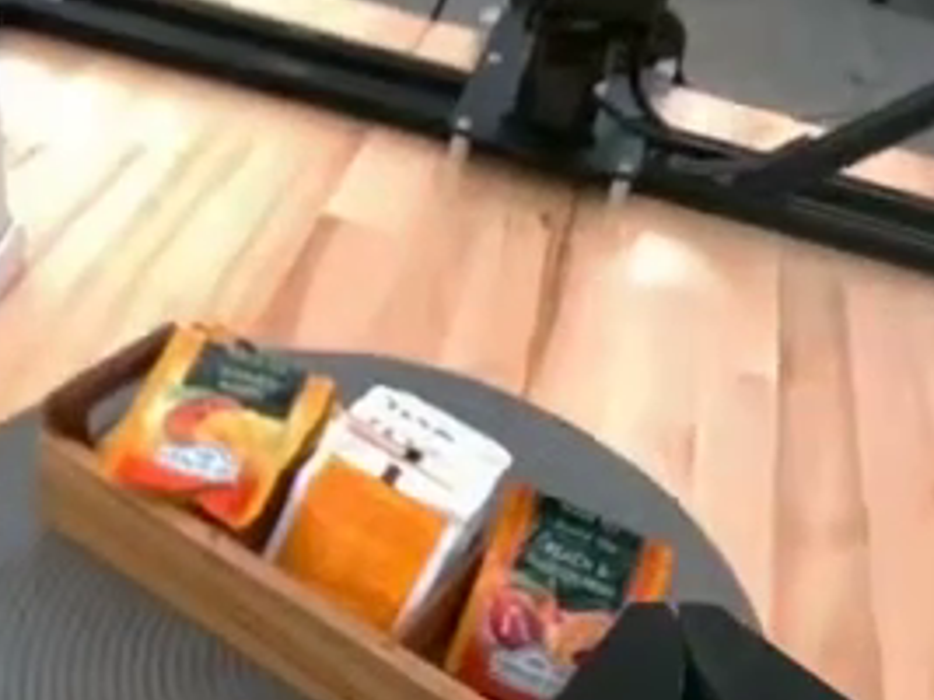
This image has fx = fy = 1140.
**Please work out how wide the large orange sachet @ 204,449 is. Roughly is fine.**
About 65 millimeters.

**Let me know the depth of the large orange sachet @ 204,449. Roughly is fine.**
About 421 millimeters.

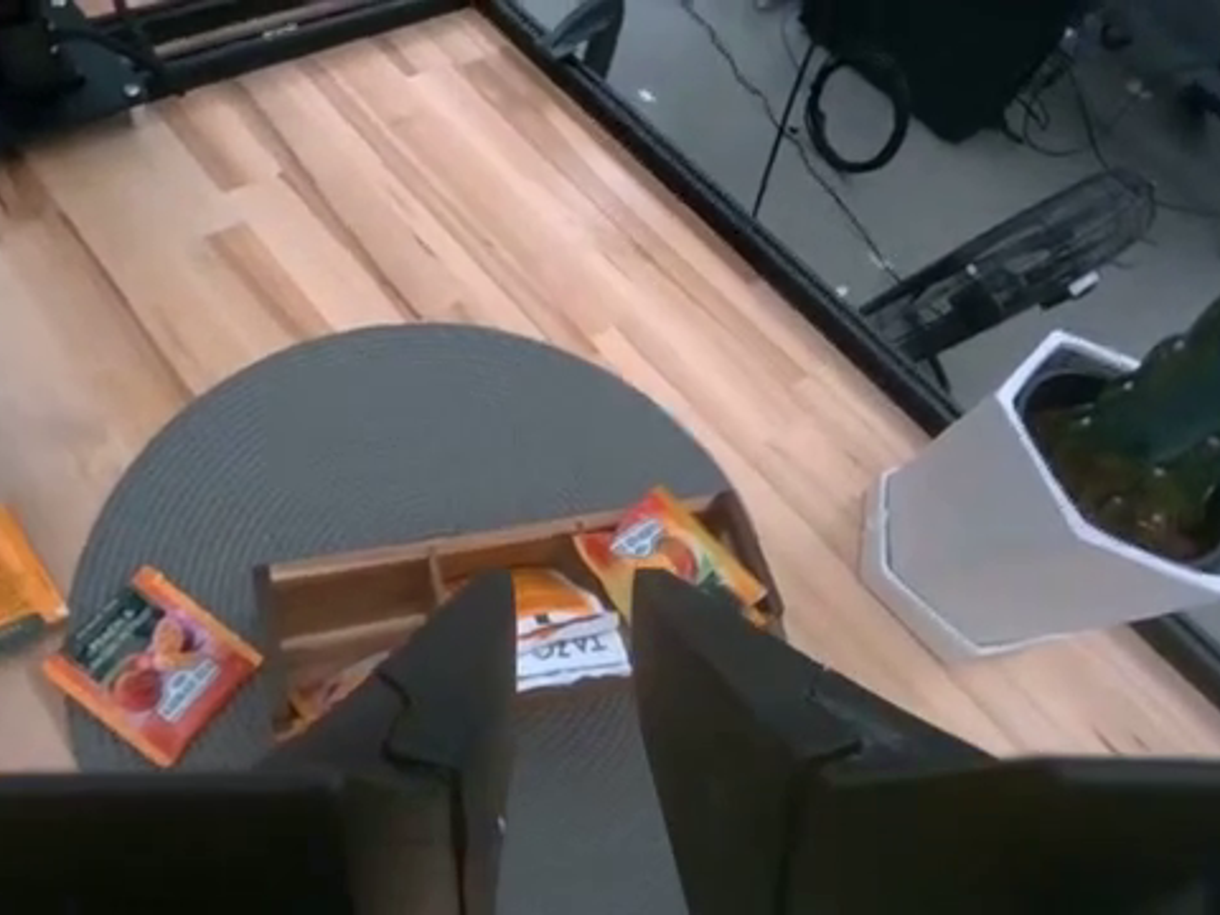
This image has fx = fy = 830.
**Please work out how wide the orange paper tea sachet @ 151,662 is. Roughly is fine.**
About 76 millimeters.

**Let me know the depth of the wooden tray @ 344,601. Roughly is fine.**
About 395 millimeters.

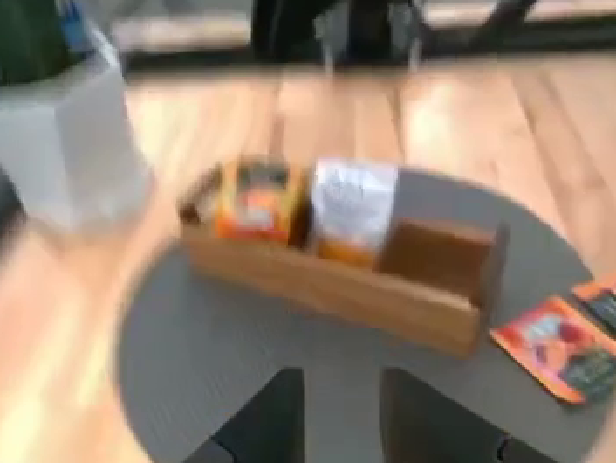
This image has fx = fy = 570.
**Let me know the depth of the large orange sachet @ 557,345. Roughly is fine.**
About 394 millimeters.

